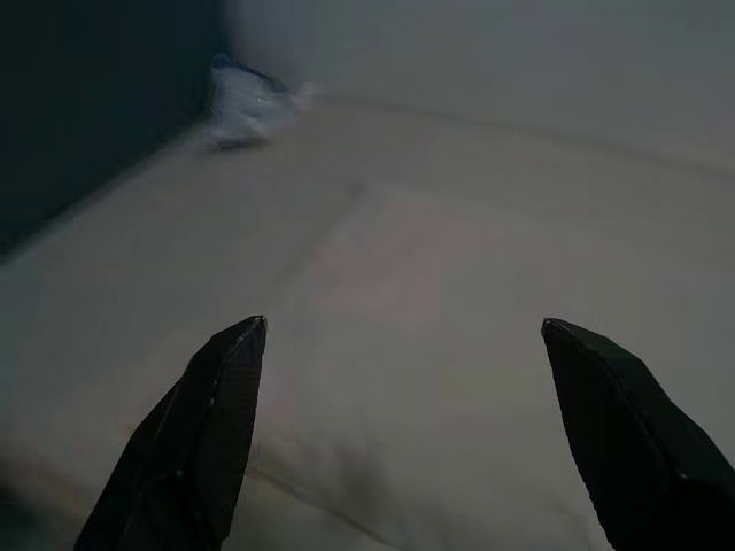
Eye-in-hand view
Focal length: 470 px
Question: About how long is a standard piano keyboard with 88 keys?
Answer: A standard 88-key piano keyboard is a little over 1.2 metres long, or about 4 feet.

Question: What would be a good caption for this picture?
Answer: A robot's-eye view of a nearly empty, dimly lit surface.

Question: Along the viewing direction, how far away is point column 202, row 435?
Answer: Somewhere near 7.2 cm.

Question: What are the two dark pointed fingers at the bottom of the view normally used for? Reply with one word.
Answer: Gripping

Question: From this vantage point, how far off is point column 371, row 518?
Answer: It's about 32.1 cm away.

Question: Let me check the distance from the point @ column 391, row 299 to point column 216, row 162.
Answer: Roughly 58.7 cm.

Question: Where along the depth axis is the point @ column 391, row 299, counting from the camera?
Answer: I'd say 40.5 cm.

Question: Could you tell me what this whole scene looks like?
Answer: It is a dim, blurry view of a pale, mostly bare surface, with a dark area in the upper left corner. A crumpled, whitish item that looks like plastic with a bit of blue sits near the top left. Two dark, pointed shapes reach in from the bottom left and bottom right.

